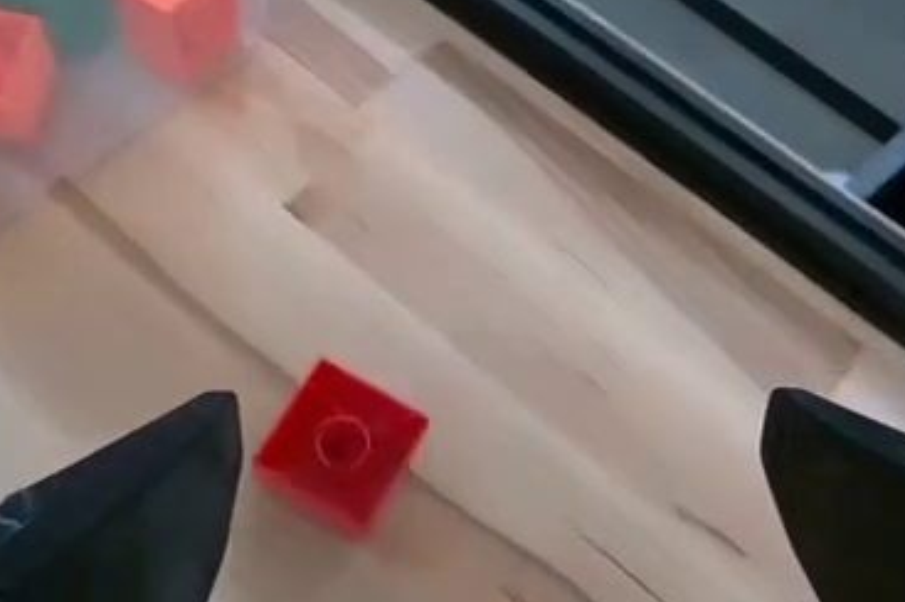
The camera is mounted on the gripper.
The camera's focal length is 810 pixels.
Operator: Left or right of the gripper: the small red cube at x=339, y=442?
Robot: Left
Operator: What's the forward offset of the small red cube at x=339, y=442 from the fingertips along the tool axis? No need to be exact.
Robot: 7 cm
